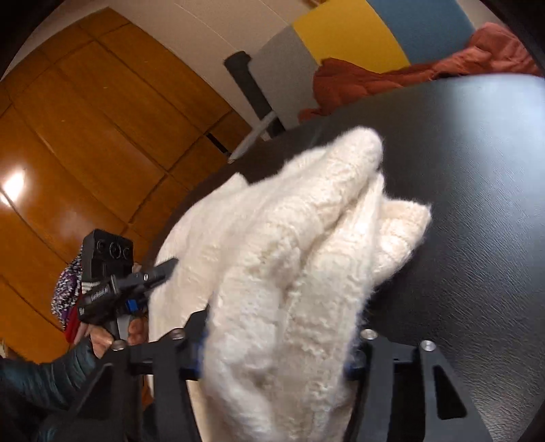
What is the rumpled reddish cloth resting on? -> It is resting on the far part of the black table.
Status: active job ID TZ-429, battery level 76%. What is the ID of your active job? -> TZ-429
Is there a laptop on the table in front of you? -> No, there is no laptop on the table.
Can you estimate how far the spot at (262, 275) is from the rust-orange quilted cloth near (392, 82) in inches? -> 22.6 inches
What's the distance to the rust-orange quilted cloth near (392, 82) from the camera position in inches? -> 14.0 inches
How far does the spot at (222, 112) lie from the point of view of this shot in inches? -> 55.3 inches
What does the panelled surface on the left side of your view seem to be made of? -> It seems to be made of orange-brown wood.
